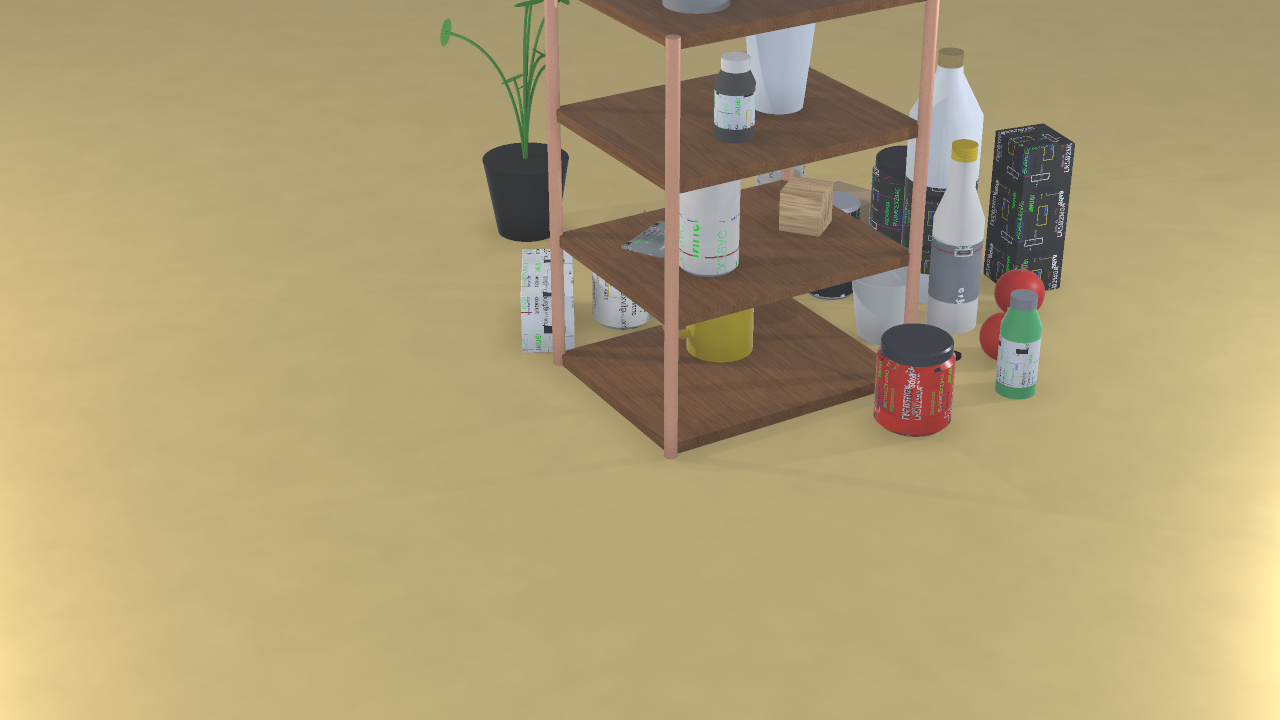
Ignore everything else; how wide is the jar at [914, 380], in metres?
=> 0.08
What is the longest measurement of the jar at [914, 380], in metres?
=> 0.12
